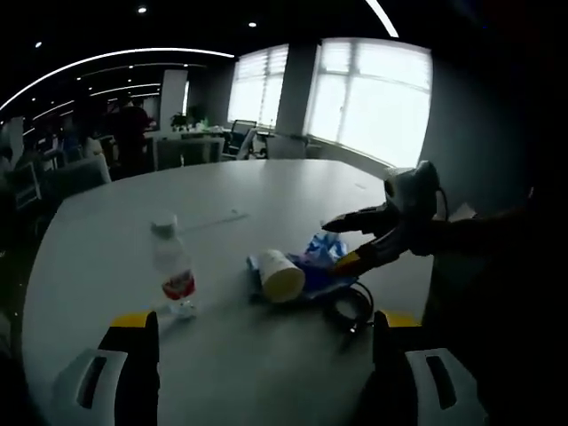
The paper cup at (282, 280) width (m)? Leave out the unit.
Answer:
0.068
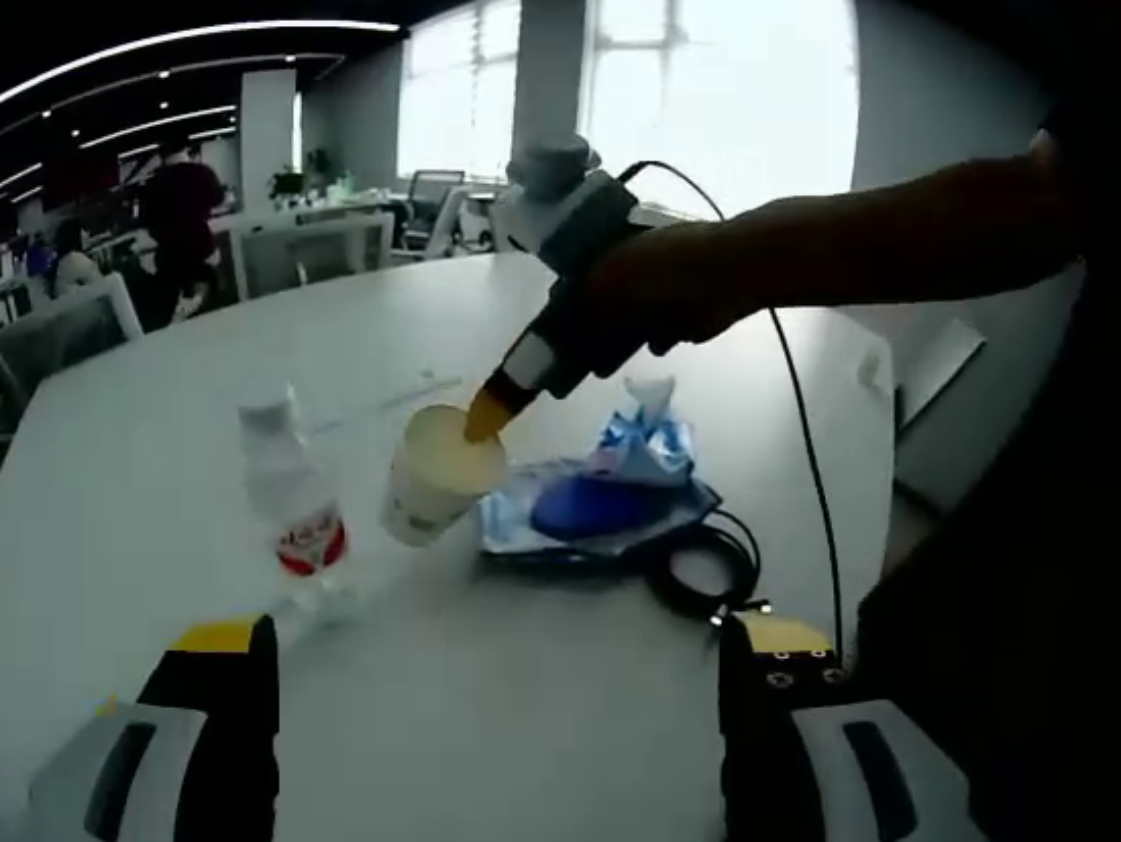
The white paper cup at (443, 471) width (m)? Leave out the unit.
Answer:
0.050
